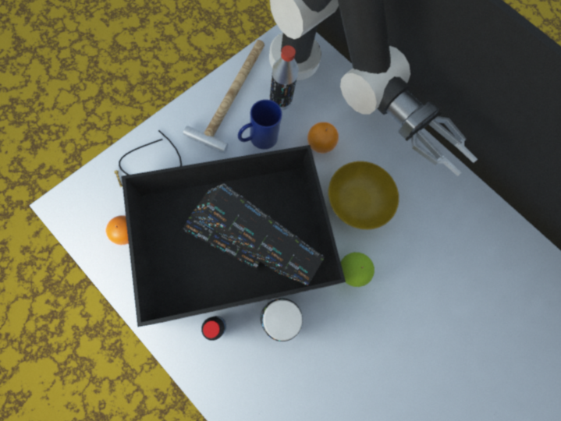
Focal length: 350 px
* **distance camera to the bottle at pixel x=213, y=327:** 671 millimetres
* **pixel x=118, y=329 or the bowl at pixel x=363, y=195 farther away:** Pixel x=118, y=329
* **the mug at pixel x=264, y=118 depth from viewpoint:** 872 millimetres
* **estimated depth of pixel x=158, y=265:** 786 millimetres
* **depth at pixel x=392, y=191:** 846 millimetres
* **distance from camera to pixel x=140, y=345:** 1290 millimetres
